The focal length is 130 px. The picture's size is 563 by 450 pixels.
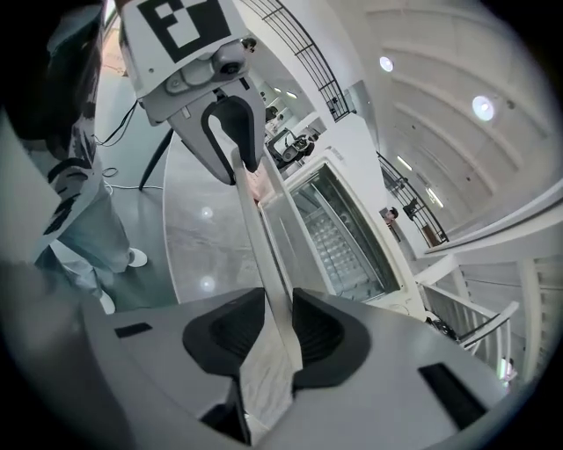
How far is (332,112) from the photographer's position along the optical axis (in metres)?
4.208

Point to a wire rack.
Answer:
(339,233)

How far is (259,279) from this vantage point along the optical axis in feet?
0.911

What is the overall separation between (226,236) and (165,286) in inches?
5.88

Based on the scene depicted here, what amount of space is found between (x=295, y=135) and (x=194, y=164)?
4.925 metres

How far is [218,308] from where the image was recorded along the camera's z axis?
61mm

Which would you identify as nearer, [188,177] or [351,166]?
[188,177]

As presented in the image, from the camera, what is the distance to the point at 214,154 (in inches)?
4.70

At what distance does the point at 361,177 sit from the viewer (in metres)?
3.358

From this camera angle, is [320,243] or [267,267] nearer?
[267,267]

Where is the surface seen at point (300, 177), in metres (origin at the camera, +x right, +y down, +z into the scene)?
(0.052, -0.116, 0.327)

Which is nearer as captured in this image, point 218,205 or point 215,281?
point 215,281

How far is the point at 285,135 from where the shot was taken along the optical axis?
429.6 centimetres

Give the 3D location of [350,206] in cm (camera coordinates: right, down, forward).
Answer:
(14.9, -3.5, 26.0)

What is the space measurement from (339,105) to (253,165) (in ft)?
21.240

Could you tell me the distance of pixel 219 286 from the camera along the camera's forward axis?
0.201 m

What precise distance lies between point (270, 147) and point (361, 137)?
3.158 metres

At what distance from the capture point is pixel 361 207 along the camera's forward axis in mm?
236
